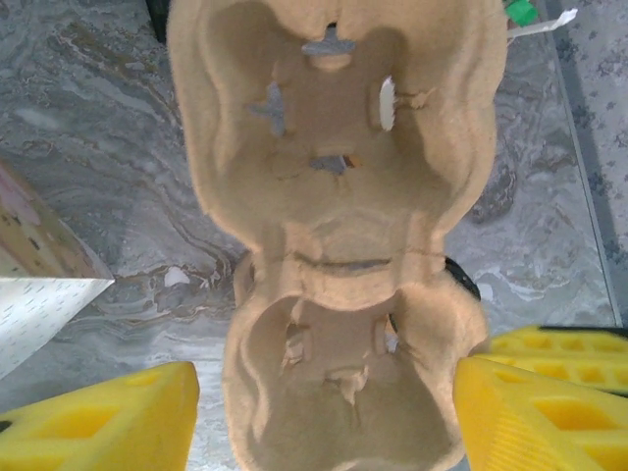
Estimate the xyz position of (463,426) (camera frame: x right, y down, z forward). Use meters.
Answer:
(0.033, 0.044, 0.088)

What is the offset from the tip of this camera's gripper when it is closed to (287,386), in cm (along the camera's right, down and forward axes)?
(-1.6, 3.4, 8.5)

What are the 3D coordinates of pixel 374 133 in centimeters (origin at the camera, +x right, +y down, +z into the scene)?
(2.4, -4.4, 16.5)

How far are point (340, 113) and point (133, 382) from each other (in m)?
0.126

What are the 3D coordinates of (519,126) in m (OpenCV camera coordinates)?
(0.282, -0.155, 0.537)

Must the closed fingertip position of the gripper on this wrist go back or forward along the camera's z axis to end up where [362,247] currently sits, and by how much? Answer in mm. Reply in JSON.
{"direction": "forward", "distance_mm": 44}

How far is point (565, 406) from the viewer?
0.070 metres

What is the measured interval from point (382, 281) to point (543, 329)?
3.15 inches

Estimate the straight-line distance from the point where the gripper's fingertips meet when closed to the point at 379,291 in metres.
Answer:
0.054

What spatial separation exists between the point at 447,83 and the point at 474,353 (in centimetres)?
10.1

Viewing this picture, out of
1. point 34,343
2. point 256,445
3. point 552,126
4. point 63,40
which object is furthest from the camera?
point 552,126

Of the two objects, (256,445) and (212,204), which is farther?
(256,445)

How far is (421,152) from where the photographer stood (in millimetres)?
148

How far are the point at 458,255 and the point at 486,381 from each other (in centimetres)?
42.1

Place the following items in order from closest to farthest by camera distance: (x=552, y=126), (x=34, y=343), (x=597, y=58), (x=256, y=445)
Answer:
(x=256, y=445)
(x=34, y=343)
(x=552, y=126)
(x=597, y=58)

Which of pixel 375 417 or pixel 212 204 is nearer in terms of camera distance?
pixel 212 204

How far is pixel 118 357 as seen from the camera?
33.1 centimetres

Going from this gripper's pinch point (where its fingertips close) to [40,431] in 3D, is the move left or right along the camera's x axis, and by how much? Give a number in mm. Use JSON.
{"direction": "left", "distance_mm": 47}

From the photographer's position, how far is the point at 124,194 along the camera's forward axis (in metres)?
0.348

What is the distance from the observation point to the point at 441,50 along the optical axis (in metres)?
0.128

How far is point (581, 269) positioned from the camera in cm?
54.9

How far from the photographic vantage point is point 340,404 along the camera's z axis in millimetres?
186

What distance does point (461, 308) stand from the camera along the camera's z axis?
0.477ft

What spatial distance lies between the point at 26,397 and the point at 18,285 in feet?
0.811

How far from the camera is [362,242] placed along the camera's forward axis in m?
0.136

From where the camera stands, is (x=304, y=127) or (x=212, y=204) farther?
(x=304, y=127)

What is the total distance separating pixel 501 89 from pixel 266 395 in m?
0.542
